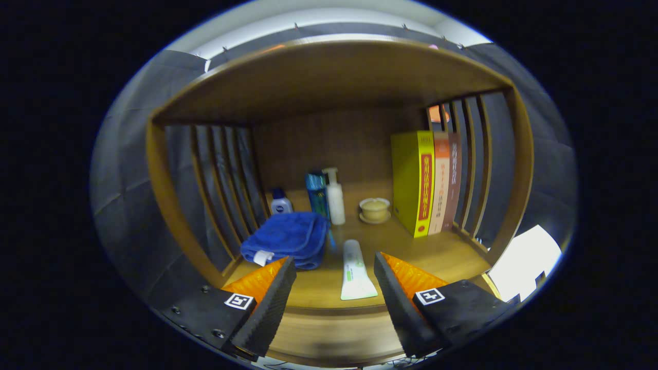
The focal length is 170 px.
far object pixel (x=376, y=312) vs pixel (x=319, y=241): pixel (x=319, y=241)
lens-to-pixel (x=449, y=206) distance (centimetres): 38
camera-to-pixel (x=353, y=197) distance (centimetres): 54
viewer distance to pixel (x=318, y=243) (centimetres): 35
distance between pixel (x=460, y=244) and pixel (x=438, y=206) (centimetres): 14
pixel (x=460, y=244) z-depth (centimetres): 33
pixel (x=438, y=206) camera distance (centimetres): 38
